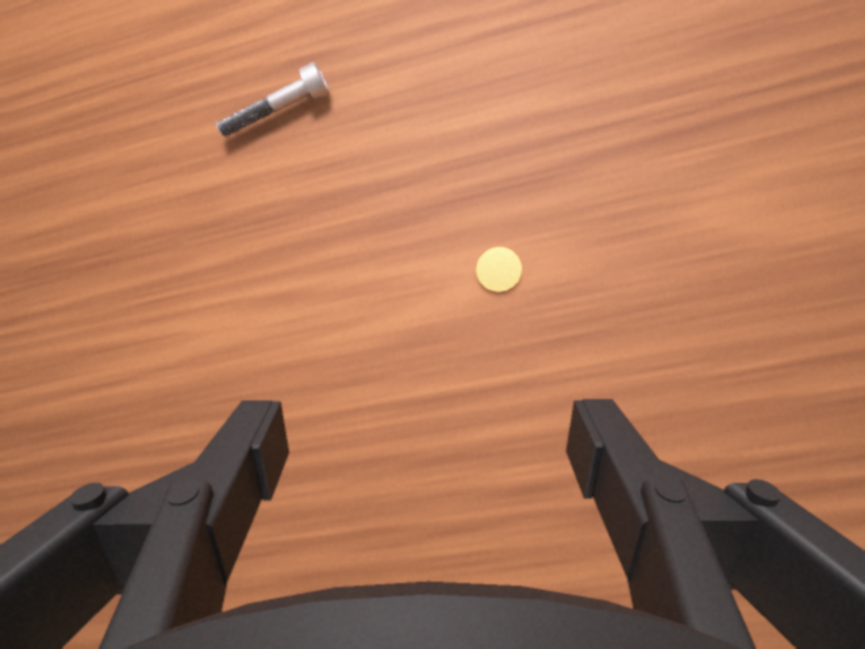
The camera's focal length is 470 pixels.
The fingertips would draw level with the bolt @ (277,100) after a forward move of 0.163 metres.
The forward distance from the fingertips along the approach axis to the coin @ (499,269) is 0.110 metres.
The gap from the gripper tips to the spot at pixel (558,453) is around 0.109 metres.
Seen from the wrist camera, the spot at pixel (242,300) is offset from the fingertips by 0.089 metres to the left.
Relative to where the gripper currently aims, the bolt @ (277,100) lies 0.071 metres to the left and 0.063 metres up.
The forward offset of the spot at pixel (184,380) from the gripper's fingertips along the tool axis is 0.108 metres.
